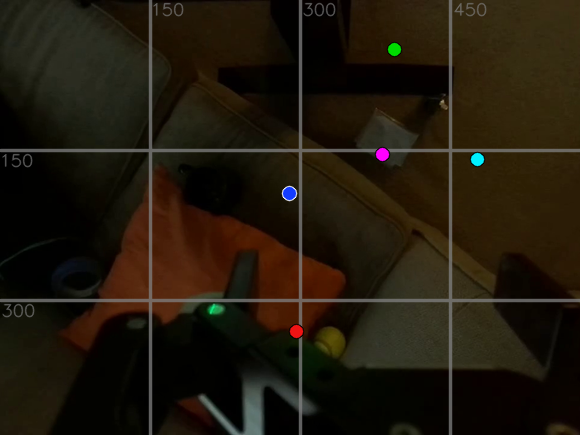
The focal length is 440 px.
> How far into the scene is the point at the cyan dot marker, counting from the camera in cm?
124.3 centimeters
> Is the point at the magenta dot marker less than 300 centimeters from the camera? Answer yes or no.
yes
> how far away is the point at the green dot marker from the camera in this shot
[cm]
126.0 centimeters
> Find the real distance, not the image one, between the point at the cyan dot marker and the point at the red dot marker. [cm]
78.4 centimeters
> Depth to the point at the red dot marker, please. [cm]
77.3 centimeters
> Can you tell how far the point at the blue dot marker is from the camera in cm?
87.7 centimeters
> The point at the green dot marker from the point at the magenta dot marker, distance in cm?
29.9 centimeters
